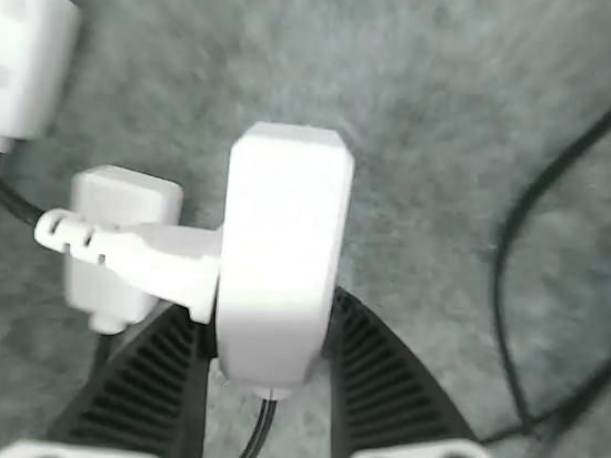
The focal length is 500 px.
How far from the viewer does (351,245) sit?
181mm

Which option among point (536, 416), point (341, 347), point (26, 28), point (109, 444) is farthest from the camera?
point (536, 416)

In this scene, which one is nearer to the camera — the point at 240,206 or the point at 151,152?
the point at 240,206

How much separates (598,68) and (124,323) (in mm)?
186

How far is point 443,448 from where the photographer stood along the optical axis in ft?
0.253

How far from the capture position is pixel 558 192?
0.177 m

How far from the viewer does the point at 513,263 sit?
0.180m

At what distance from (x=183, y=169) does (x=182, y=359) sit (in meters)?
0.092

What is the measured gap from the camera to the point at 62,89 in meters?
0.175

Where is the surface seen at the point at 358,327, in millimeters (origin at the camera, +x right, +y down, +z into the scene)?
(12, 22, 114)

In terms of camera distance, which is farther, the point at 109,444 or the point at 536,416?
the point at 536,416

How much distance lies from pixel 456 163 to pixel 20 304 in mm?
167

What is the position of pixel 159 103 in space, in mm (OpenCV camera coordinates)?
(-51, -44, 175)

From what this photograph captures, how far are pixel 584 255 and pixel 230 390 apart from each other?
137mm

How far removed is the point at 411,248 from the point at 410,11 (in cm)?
8.2

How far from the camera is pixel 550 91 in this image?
172 millimetres

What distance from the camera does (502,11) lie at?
0.168m

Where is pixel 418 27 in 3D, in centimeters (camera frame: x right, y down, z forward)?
(3.8, -6.9, 17.0)

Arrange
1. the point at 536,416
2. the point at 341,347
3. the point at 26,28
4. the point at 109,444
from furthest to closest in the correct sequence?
the point at 536,416 > the point at 26,28 > the point at 341,347 > the point at 109,444

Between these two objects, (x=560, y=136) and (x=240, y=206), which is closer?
(x=240, y=206)

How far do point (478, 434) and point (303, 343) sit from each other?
11.4 centimetres

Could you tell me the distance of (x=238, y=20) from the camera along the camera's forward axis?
170 millimetres

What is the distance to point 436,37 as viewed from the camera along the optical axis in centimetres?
17.0
